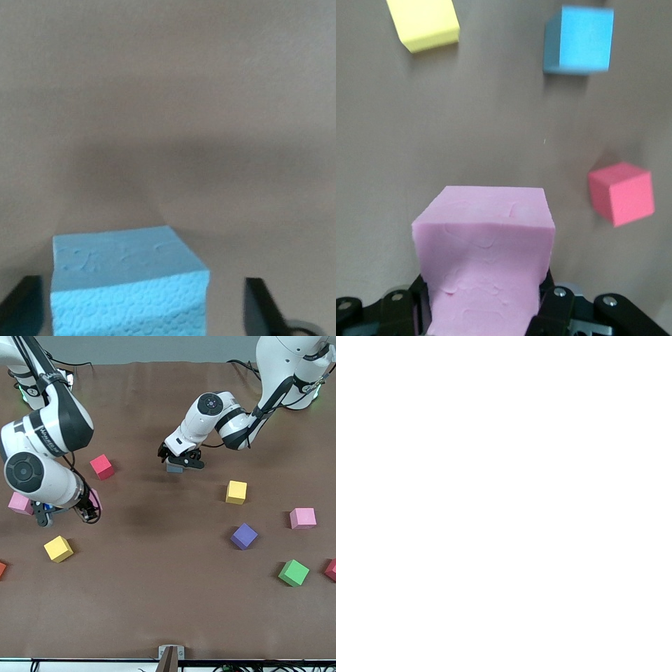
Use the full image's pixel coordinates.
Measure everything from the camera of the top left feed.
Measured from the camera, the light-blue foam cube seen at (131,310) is 12.9 centimeters away.
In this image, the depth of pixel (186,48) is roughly 18.3 centimeters.
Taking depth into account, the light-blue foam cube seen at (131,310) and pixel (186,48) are 12.4 centimeters apart.
